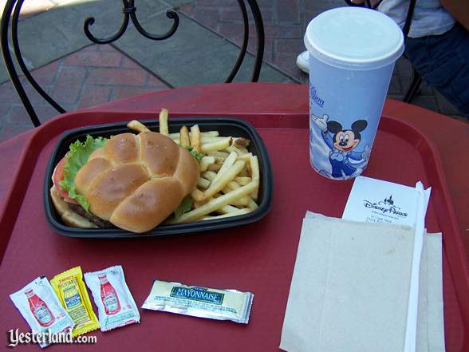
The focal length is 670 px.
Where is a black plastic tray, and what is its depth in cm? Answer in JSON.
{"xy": [173, 127], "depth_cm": 76.8}
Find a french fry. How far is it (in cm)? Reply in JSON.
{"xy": [215, 203], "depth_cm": 67.2}
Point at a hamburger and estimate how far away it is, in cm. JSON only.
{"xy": [122, 180], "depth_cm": 65.6}
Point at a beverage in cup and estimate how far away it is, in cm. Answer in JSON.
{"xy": [348, 85], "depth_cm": 63.3}
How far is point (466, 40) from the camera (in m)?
0.950
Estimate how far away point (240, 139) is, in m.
0.746
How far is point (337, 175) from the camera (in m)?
0.727
